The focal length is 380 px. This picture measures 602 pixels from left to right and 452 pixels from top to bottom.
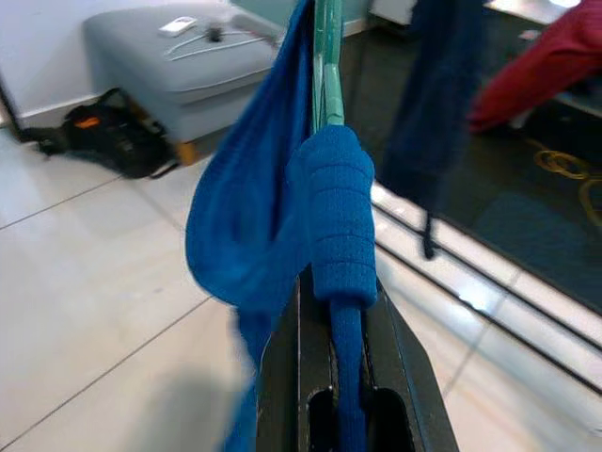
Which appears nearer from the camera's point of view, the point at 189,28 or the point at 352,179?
the point at 352,179

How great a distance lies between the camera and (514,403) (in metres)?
0.811

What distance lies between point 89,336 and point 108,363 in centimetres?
8.1

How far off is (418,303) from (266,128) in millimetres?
878

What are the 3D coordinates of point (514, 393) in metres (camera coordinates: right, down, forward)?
(0.468, 0.377, 0.825)

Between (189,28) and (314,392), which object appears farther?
(189,28)

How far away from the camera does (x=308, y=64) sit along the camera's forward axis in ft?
0.499

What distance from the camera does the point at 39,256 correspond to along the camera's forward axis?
921 mm

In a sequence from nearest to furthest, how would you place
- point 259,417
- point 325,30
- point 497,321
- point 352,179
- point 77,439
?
point 259,417
point 352,179
point 325,30
point 77,439
point 497,321

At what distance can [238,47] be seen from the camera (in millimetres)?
1089

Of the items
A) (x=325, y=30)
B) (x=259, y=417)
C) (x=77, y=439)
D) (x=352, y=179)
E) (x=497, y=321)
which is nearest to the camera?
(x=259, y=417)

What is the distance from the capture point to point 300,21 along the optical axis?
14.8 cm

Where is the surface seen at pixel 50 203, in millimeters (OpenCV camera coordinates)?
(-699, -48, 1049)

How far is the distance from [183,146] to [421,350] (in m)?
1.201

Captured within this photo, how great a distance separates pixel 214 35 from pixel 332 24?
109.8cm

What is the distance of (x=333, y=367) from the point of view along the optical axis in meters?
0.067

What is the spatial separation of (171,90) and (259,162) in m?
0.891

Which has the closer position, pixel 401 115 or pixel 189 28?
pixel 401 115

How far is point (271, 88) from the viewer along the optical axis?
163 millimetres

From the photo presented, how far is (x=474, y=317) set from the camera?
3.098 ft

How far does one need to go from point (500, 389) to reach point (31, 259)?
1.132 meters

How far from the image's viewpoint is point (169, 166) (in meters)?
1.222

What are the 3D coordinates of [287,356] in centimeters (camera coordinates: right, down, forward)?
(-0.3, 2.4, 6.9)
